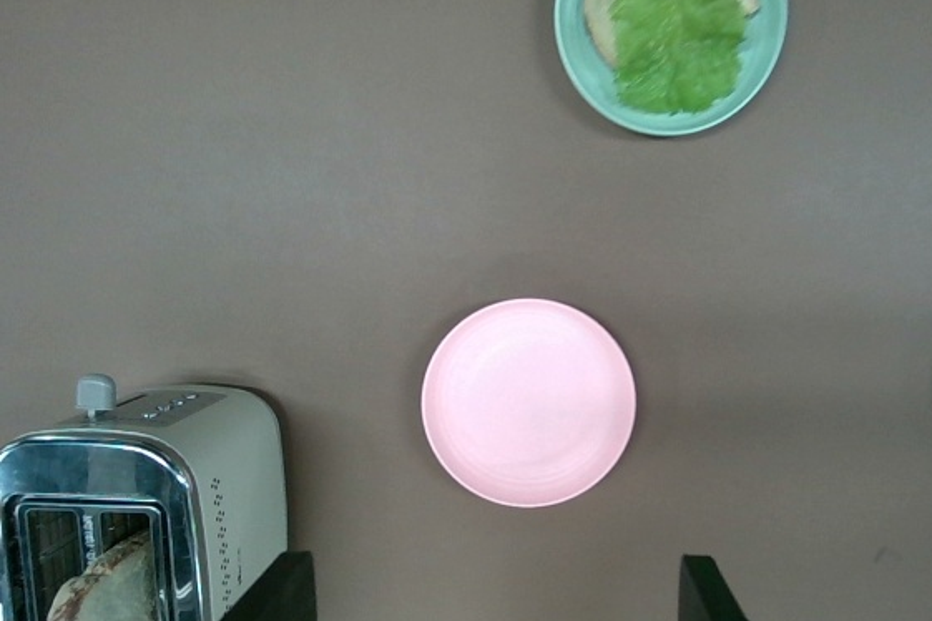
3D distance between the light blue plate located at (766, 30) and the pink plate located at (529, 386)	374 mm
